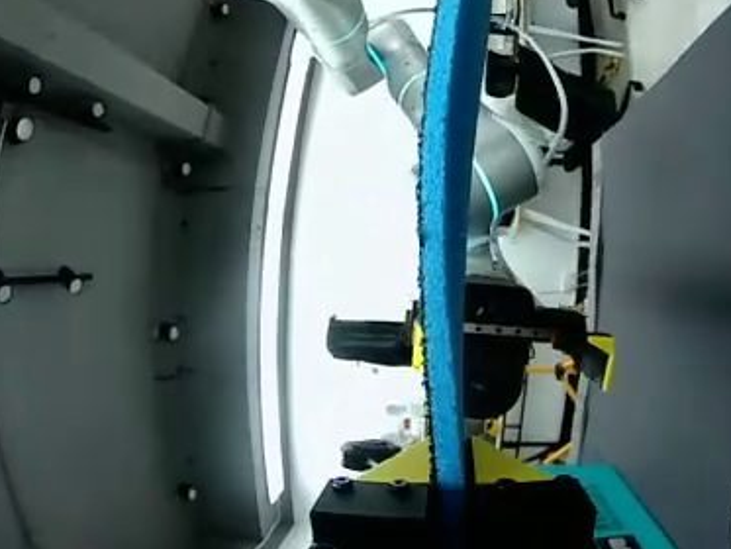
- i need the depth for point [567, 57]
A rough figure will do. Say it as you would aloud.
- two hundred eighty-two centimetres
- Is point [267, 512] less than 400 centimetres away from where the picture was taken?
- yes
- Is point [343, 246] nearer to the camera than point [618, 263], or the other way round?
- point [618, 263]
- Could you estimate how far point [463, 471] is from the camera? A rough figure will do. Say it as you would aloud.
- eight centimetres
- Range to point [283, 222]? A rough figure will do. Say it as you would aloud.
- three hundred thirty-seven centimetres
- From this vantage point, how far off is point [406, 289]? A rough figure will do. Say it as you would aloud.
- three hundred twenty-two centimetres
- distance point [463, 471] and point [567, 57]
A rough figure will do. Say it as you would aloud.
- three hundred sixty-eight centimetres
